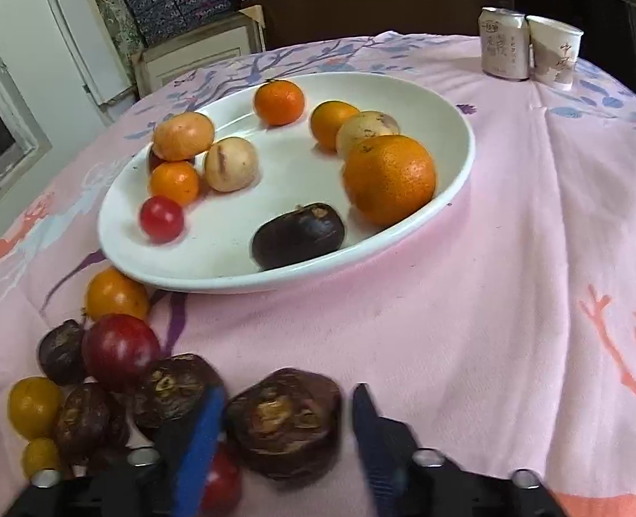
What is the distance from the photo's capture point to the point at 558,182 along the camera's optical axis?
18.5cm

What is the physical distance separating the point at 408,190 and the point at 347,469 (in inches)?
4.56

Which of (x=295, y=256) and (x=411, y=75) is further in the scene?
(x=411, y=75)

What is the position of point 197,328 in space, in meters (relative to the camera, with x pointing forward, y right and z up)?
(0.162, -0.060, -0.034)

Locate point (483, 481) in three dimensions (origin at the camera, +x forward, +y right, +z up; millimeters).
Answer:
(67, 45, -55)

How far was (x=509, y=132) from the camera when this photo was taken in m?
0.24

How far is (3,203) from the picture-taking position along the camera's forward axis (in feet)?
2.77

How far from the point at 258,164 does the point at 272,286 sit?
0.14m

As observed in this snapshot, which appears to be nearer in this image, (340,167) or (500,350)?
(500,350)

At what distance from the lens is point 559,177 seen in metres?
0.19

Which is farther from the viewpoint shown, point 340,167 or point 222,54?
point 222,54

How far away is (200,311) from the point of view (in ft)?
0.56

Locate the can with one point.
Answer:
(503, 43)

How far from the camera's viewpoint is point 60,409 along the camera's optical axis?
0.402 ft

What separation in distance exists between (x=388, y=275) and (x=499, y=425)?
8.6cm

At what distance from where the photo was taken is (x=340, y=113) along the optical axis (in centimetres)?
21.5

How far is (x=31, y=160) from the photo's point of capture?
3.142ft

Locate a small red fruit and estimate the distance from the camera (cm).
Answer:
(224,477), 9.4 cm

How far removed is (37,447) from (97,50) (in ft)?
5.38
